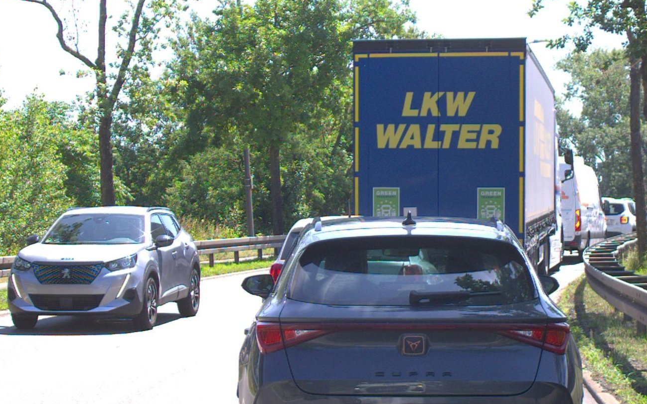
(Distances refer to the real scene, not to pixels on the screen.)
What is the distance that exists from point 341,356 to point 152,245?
14244 mm

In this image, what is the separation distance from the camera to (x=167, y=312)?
21.9 metres

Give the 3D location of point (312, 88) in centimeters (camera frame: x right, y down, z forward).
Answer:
(-31, -310, 4667)

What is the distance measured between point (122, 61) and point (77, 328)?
1478cm

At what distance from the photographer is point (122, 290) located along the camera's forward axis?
69.5 ft

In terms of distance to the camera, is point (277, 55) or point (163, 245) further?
point (277, 55)

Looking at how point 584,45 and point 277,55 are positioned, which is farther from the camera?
point 277,55

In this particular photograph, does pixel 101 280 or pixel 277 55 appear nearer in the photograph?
pixel 101 280

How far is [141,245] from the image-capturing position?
71.8 feet

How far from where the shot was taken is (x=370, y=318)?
7.74m

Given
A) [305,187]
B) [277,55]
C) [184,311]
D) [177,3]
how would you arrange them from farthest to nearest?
[305,187] > [277,55] > [177,3] > [184,311]

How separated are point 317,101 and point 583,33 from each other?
25143mm

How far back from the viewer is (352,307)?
7.92 m

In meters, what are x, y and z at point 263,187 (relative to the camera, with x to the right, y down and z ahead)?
(-1.91, -0.46, 53.84)

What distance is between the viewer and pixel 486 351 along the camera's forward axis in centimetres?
777

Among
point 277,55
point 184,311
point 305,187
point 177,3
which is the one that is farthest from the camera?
point 305,187

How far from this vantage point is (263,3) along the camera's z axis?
4612 centimetres

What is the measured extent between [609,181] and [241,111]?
10490 millimetres

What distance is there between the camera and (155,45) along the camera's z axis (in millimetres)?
34950

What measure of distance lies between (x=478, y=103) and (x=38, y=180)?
20406 millimetres

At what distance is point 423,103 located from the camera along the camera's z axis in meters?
25.3

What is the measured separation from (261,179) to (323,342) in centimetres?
4609

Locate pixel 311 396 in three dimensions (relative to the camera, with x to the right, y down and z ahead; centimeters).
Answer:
(-6, 89, 779)
